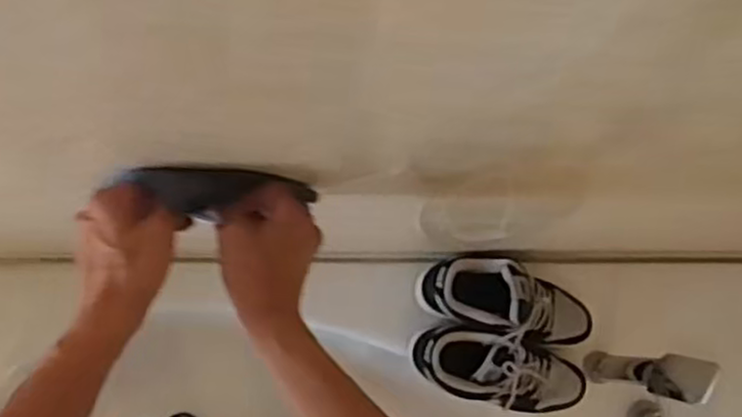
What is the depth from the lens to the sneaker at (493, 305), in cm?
107.6
